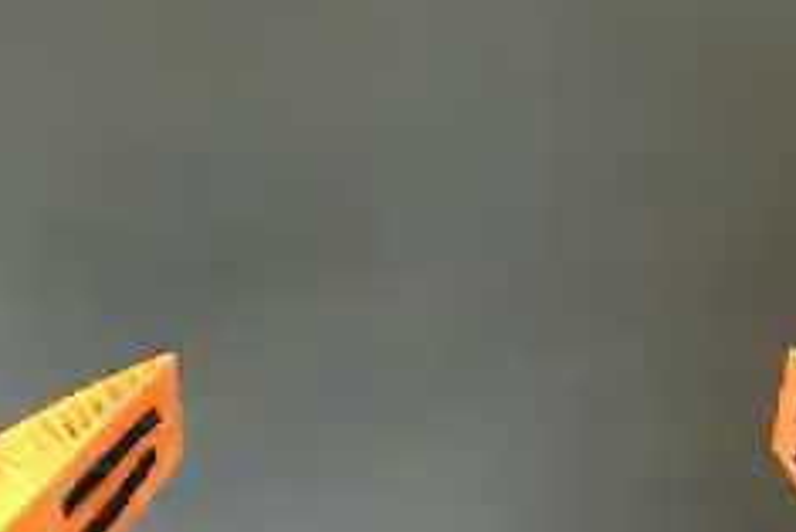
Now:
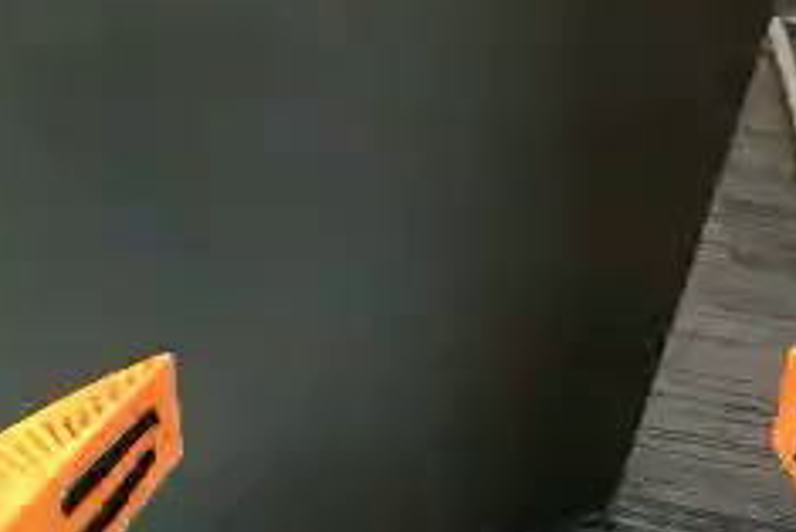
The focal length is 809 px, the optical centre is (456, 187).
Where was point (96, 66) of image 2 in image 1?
hidden
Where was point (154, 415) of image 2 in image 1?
on the gripper
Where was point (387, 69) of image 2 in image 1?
[560, 414]
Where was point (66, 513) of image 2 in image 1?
on the gripper
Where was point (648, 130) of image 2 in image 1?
out of view
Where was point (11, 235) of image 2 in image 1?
out of view
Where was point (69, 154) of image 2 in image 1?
out of view
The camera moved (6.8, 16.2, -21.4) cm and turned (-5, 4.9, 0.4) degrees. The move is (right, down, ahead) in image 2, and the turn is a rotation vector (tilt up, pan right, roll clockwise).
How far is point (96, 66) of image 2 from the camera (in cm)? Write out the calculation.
In image 1: hidden, so can't triangulate
Depth by eye ≈ 54.2 cm
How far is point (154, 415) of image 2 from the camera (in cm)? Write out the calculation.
In image 1: it moves with the camera, so can't triangulate
Depth by eye ≈ 16.9 cm
